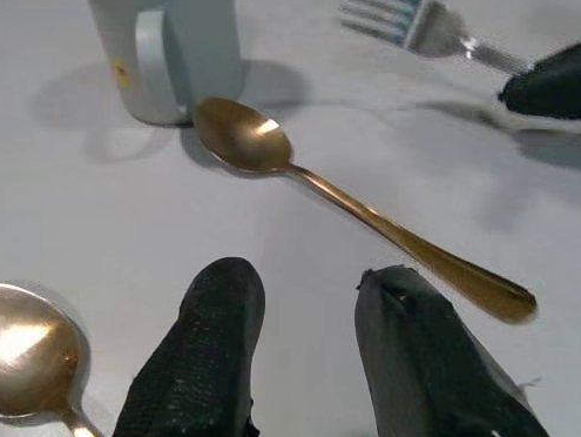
The point at (277, 181) further away than the point at (245, 360)? True or false?
True.

What's the camera depth reading for the point at (48, 308)?
18.8 centimeters.

distance camera the point at (7, 188)
24.9 centimeters.

Estimate the camera's range to the point at (397, 169).
24.6 centimeters.

Find the distance between the point at (517, 200) and the camera.
22.8 centimeters.

From the camera, how far is the point at (302, 212)?
22.8 centimeters.

